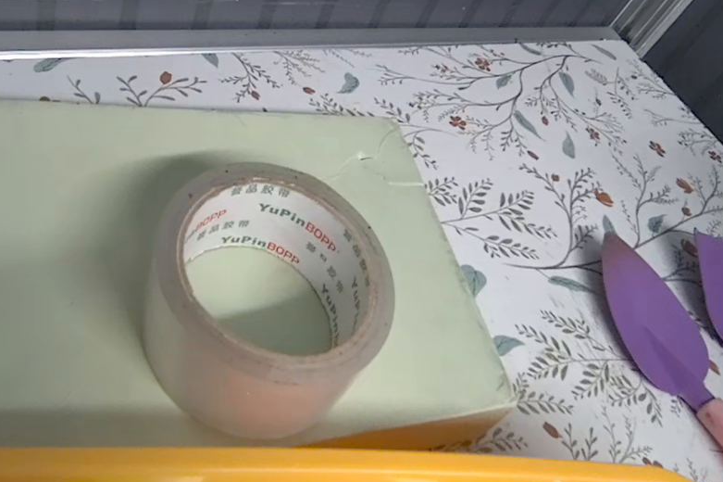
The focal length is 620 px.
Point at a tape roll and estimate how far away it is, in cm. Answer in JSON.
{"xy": [251, 390], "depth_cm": 22.0}
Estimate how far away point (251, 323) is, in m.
0.28
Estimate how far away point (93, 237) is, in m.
0.27
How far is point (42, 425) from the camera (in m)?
0.22
